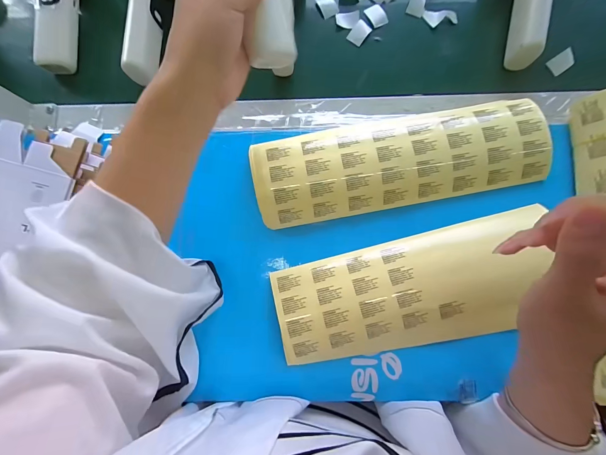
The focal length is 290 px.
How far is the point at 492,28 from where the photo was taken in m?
0.361

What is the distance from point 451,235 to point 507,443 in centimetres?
18.5

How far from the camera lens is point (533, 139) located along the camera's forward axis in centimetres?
29.8

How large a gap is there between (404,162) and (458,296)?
14.5cm

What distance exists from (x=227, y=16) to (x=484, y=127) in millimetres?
269

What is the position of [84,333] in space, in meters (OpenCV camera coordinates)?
(-0.150, 0.073, 0.196)

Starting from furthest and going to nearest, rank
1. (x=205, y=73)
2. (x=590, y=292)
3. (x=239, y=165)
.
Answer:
(x=239, y=165)
(x=205, y=73)
(x=590, y=292)

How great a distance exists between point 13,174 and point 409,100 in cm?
44.3

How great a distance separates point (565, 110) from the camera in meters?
0.333

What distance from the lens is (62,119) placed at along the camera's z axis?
0.354m

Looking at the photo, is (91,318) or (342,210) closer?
(91,318)

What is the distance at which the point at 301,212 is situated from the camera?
0.302 m

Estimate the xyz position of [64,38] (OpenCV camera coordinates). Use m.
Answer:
(-0.291, -0.231, 0.348)

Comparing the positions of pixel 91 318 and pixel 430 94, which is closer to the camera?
pixel 91 318

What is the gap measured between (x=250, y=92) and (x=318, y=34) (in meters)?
0.120

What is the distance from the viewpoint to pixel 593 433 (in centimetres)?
21.1

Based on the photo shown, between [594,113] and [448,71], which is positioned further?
[448,71]

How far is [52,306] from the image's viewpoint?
0.195 metres

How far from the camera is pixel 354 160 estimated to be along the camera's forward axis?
0.295 metres

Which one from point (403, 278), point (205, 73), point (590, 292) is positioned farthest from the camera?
point (403, 278)

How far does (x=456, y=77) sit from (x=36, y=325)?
477 millimetres

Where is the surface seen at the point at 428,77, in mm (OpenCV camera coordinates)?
(158, -189, 359)

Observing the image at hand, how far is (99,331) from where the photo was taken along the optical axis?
20.7cm
